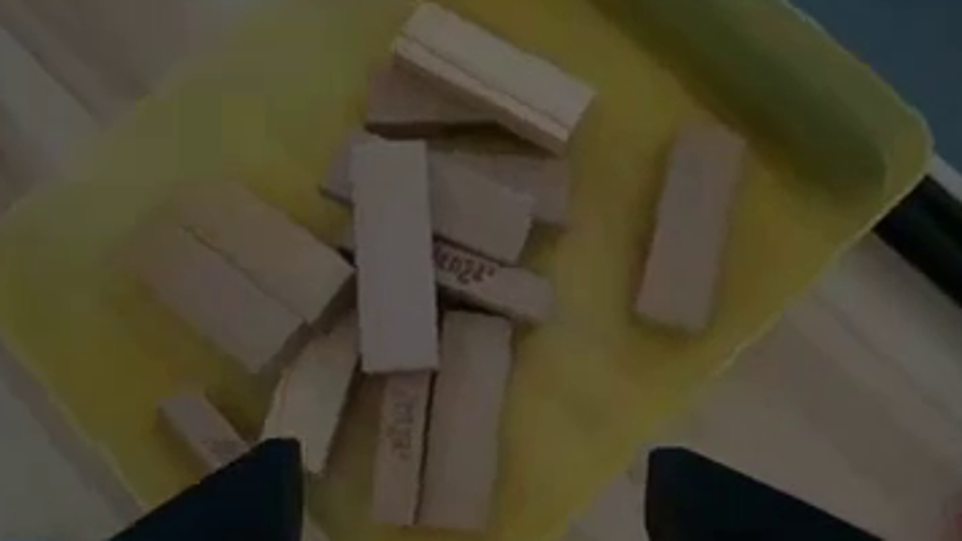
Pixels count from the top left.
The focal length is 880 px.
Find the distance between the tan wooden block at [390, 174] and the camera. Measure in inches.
Roughly 11.6 in.
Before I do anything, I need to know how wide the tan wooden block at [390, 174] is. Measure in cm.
Roughly 2.3 cm.
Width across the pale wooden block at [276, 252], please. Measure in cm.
Roughly 2.4 cm.
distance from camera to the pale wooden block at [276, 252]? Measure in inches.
Roughly 12.1 in.
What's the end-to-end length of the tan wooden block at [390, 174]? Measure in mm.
Roughly 76 mm.
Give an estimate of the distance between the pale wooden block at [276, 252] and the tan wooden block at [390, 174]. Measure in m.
Roughly 0.048 m.
